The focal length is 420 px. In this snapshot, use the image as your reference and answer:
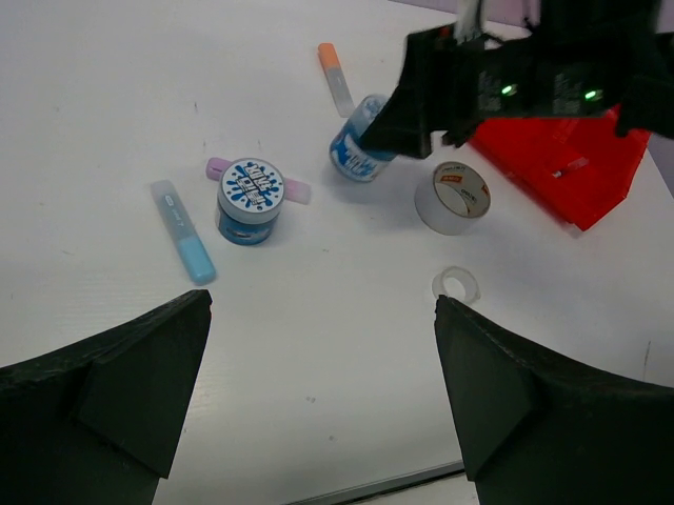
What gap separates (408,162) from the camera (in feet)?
1.836

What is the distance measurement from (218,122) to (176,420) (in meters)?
0.435

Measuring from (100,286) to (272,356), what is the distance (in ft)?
0.564

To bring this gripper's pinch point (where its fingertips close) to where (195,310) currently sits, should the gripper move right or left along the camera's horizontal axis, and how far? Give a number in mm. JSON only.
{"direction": "left", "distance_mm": 40}

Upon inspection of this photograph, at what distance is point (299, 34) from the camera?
59.3 cm

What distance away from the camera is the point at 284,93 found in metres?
0.540

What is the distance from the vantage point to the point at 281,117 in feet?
1.715

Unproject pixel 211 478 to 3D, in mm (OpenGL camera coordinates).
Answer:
(-107, -189, -348)

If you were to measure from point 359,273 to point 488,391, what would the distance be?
375mm

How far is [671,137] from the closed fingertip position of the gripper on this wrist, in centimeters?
26.6

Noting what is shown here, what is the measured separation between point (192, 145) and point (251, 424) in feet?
1.004

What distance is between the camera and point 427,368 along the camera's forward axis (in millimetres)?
450

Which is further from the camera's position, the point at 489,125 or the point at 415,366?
the point at 489,125

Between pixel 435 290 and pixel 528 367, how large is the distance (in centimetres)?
41.6

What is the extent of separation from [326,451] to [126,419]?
33.0cm

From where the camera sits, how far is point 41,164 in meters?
0.407

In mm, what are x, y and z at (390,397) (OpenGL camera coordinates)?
(55, -145, -424)

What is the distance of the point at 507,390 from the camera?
0.086 meters

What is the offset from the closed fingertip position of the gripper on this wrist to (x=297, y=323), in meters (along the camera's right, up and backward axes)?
(-0.034, -0.052, -0.275)

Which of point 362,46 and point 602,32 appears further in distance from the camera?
point 362,46

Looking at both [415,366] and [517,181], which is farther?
[517,181]

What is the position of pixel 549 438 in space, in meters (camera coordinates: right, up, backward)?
(0.036, -0.031, -0.069)

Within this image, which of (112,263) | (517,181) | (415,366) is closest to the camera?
(112,263)

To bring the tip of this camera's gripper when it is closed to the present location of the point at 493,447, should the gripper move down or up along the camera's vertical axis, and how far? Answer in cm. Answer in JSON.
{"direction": "down", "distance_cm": 2.7}

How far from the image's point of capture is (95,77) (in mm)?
464

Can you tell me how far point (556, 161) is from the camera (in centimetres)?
65.3

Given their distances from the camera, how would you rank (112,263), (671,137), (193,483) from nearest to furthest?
(671,137) < (193,483) < (112,263)
